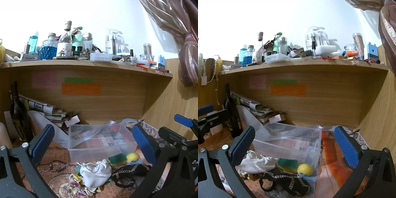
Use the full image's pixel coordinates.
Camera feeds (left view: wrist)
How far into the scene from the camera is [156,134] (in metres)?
0.441

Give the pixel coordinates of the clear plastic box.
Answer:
(101,142)

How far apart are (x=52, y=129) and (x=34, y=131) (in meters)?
0.291

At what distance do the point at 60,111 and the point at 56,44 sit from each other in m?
0.306

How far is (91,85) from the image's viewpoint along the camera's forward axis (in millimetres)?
484

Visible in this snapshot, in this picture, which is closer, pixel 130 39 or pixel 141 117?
pixel 130 39

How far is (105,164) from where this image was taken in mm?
222

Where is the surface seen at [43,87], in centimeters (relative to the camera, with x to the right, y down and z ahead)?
(-29.1, -6.2, 42.5)

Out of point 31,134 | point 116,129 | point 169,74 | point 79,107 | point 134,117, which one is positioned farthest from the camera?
point 134,117

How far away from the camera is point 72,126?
39.6 centimetres

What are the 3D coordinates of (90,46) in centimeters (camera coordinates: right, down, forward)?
(-3.1, -21.9, 34.4)

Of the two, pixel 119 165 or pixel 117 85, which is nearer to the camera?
pixel 119 165

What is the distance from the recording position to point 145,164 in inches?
9.83

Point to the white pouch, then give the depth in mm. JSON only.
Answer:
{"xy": [96, 172], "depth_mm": 188}

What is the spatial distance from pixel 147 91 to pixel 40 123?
2.019 ft

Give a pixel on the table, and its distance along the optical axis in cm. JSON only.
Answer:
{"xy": [57, 154], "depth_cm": 28.8}

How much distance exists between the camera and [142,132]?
0.300 feet

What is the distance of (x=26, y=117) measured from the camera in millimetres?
254

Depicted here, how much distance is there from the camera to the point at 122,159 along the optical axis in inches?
10.38

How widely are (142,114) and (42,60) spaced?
0.643m
